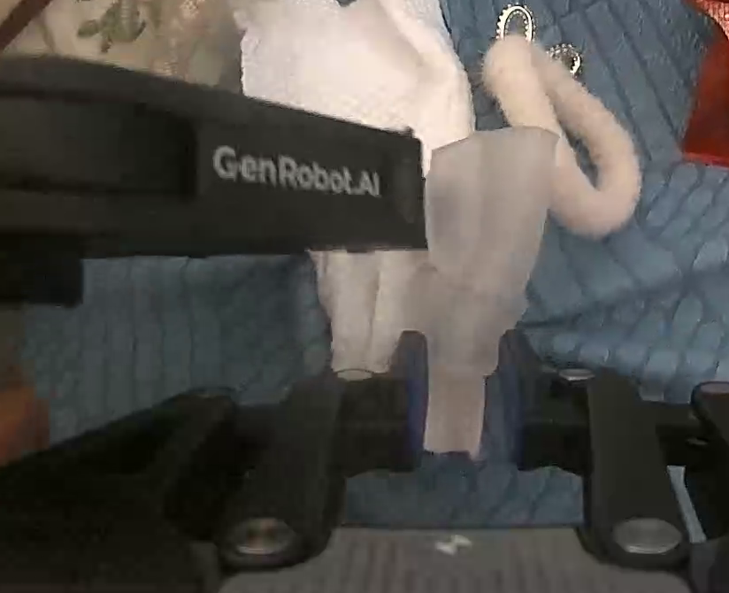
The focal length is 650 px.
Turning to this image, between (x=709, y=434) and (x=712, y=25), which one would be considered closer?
(x=709, y=434)

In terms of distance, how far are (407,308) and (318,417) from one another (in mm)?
72

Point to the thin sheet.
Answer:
[487,210]

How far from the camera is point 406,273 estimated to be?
0.159 metres

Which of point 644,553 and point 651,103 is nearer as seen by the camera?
point 644,553

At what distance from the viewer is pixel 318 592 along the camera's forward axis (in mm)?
55

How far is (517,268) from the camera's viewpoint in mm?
151

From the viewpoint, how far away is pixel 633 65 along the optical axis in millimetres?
206

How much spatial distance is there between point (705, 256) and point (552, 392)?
4.04 inches

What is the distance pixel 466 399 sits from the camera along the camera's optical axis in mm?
145

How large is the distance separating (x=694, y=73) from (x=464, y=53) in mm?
87

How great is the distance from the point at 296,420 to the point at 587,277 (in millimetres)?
123

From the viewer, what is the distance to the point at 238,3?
0.240 metres

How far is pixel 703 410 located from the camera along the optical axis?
0.268 ft

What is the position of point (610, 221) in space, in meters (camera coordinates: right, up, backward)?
(0.071, 0.021, -0.179)

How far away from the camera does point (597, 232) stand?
7.15 inches

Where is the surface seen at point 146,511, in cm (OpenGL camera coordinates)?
(-2.3, -2.3, -6.5)

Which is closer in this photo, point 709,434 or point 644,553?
point 644,553
